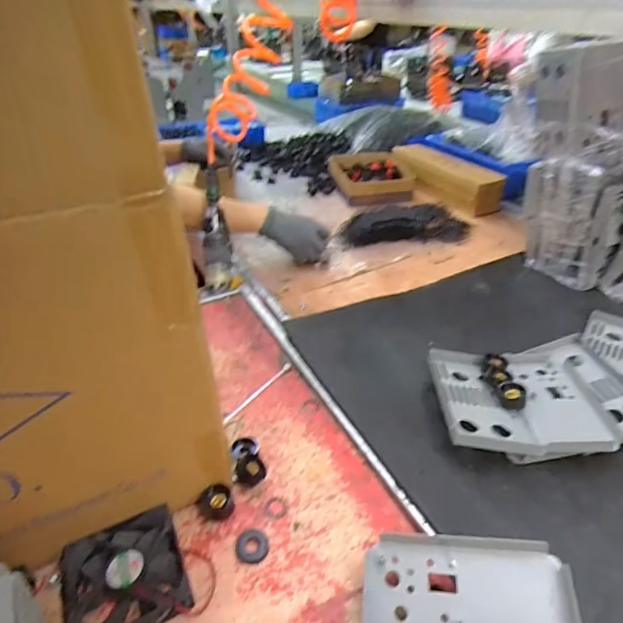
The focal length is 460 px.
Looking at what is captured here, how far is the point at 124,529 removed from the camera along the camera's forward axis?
17.17 inches

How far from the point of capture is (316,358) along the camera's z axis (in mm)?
632

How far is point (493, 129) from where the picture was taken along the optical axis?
1207mm

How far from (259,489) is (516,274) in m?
0.582

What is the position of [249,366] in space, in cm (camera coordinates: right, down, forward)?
(-8.6, 7.6, 64.1)

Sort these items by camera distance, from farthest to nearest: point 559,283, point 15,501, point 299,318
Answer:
point 559,283, point 299,318, point 15,501

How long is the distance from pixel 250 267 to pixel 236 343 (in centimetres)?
20.8

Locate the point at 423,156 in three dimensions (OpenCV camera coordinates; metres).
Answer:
(0.280, -0.384, 1.153)

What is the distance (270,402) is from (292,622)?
0.249 m

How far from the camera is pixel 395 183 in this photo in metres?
1.127

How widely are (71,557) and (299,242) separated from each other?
588 mm

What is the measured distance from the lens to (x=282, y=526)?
45.1cm

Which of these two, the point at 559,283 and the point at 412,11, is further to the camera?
the point at 412,11

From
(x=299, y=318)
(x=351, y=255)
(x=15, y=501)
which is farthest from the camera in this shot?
(x=351, y=255)

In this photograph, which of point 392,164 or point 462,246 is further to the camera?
point 392,164

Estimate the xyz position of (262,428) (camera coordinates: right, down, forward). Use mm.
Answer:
(-58, 139, 553)

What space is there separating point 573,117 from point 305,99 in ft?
5.820

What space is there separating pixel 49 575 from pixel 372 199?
37.21 inches

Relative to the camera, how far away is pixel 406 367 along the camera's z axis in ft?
2.067

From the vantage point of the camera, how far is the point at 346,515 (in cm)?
45.9

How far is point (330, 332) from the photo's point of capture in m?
0.683

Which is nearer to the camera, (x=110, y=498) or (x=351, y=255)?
(x=110, y=498)

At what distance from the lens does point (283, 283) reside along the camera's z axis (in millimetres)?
810
